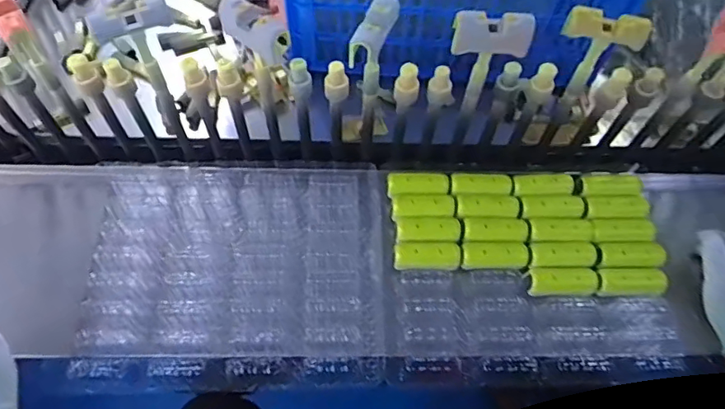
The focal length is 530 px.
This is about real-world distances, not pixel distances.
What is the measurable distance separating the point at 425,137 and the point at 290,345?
306 mm

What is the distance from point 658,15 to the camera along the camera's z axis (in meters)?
0.77

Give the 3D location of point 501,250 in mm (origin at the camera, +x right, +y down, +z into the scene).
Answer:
(166, 55, 630)

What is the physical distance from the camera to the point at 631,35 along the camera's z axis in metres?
0.51

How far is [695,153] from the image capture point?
75.5 centimetres

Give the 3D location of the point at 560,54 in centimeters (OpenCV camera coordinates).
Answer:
(28.2, -21.4, 74.9)

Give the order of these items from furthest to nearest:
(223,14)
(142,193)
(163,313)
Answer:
(142,193) > (163,313) > (223,14)

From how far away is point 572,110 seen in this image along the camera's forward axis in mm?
779

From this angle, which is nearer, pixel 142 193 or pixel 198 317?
pixel 198 317

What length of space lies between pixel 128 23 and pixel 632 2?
0.62 metres

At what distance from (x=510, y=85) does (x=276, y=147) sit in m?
0.30

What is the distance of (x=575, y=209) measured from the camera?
66.6cm

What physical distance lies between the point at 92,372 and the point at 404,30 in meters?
0.58

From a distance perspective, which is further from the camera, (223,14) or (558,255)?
(558,255)

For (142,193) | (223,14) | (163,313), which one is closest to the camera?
(223,14)

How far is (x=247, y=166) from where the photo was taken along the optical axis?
27.43 inches

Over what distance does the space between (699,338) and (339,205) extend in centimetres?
44.8

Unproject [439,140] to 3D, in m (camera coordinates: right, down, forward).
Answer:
(0.101, -0.083, 0.686)

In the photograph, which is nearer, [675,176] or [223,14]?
[223,14]

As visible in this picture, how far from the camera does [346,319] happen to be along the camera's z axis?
0.62 meters

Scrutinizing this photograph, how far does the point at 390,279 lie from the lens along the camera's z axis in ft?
2.14

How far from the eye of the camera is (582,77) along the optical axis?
58.0 cm

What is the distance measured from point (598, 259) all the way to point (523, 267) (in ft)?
0.31
